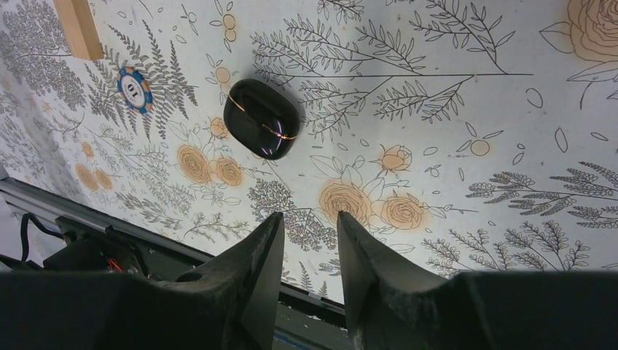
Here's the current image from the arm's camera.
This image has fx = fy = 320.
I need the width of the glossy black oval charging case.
5.1 cm
